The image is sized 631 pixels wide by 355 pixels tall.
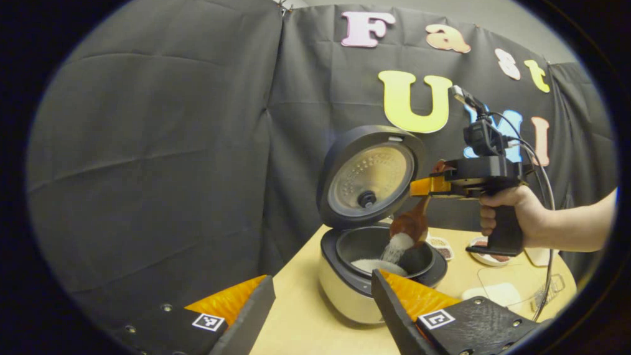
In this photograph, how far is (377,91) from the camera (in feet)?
2.638

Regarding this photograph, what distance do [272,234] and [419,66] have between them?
128.2cm

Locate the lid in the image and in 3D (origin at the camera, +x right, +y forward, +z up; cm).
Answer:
[372,176], at (12.6, 42.9, 0.2)

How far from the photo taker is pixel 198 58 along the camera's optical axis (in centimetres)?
54.1

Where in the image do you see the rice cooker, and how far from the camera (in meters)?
(380, 263), 0.467 meters

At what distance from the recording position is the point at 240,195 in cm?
82.8

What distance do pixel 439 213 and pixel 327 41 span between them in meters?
1.142

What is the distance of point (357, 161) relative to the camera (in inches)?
14.99

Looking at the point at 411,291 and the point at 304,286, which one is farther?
the point at 304,286

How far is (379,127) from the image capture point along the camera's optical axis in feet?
1.136

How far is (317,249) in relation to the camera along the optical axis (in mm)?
644

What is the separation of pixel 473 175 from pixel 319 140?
0.764 metres

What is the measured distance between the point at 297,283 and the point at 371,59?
1067 millimetres

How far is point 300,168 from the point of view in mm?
962

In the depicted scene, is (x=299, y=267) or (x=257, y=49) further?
(x=257, y=49)

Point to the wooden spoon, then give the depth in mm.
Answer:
[412,222], 335 mm

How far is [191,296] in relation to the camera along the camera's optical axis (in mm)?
584

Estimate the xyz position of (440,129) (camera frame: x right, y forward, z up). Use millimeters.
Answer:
(567, 749, 251)

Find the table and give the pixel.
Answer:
(308, 350)

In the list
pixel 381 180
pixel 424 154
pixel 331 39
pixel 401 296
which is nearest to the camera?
pixel 401 296

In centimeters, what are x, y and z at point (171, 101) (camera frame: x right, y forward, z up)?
(-50.4, 50.8, 30.2)
